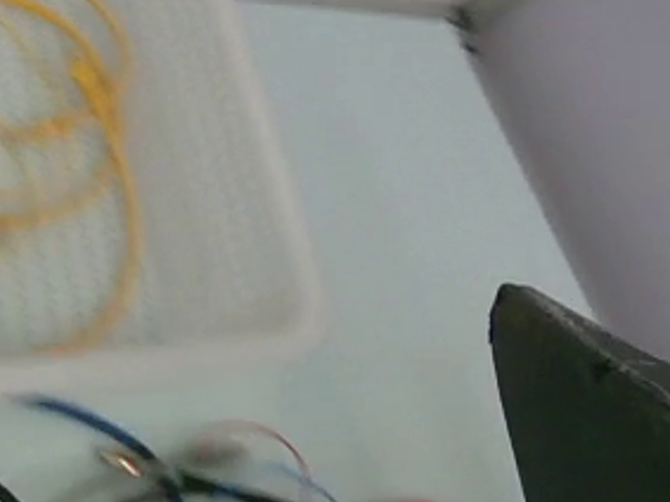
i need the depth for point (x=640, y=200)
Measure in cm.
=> About 87.2 cm.
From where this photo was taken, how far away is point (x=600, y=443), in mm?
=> About 113 mm.
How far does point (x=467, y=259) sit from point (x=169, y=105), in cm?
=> About 29.3 cm.
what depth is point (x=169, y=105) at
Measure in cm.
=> About 58.1 cm.
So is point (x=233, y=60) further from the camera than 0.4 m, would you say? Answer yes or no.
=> Yes.
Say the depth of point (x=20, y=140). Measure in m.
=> About 0.541 m.
